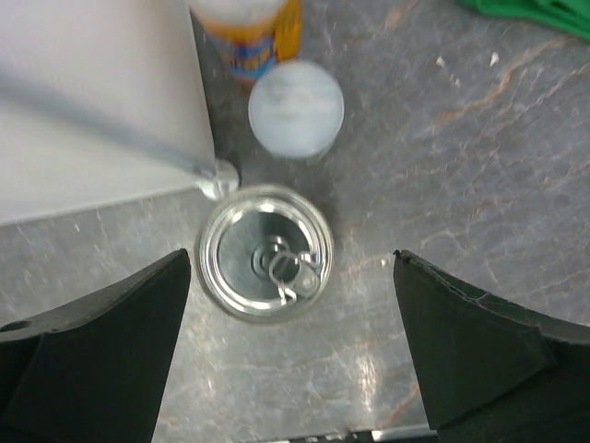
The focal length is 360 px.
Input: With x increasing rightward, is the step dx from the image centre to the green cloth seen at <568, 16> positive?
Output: yes
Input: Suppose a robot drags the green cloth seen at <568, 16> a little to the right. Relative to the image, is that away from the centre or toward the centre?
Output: away from the centre
